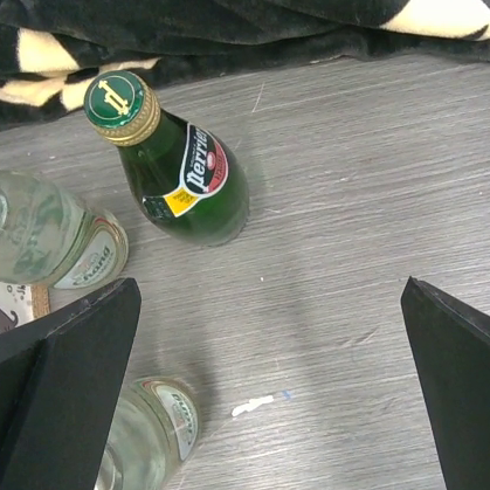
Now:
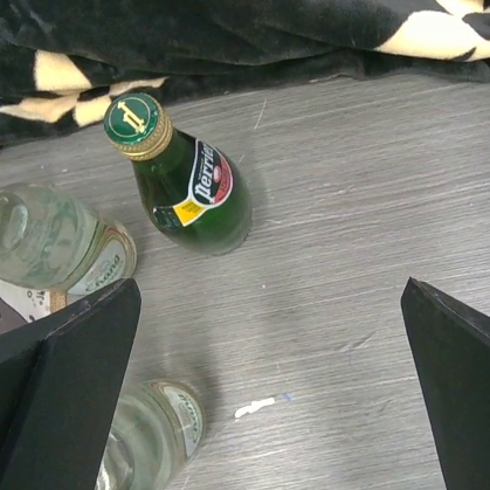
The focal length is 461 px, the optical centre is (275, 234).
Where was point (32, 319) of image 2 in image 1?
[15, 315]
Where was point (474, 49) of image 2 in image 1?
[486, 27]
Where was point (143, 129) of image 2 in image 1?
[126, 111]
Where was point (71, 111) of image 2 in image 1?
[58, 94]
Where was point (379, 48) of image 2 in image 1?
[385, 26]
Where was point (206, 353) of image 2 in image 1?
[201, 349]
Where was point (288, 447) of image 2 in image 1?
[287, 446]
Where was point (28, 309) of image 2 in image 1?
[9, 304]
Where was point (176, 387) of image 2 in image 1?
[169, 386]
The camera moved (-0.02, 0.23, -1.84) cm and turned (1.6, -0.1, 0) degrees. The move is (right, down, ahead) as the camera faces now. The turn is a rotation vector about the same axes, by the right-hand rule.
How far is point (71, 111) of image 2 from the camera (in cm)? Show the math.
Match in image 1: (58, 94)
Lens distortion: small
Without the rotation = (58, 94) rotated by (-1.6, 0.1, 0) degrees = (61, 108)
Parallax in x = 61 − 71 = -10 px
Pixels from centre = 61 − 275 = -214 px
Depth = (focal length × move right − pixels from centre × move ahead) ÷ parallax = (461 × (-0.02) − (-214) × (-1.84)) ÷ (-10) = (-9.22 − 393.76) ÷ (-10) = -402.98 ÷ (-10) = 40.3 cm
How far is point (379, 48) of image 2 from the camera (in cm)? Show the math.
Match in image 1: (385, 26)
Lens distortion: small
Without the rotation = (385, 26) rotated by (-1.6, 0.1, 0) degrees = (385, 41)
Parallax in y = 41 − 48 = -7 px, too small to triangulate
Estimated depth ≈ 33.1 cm
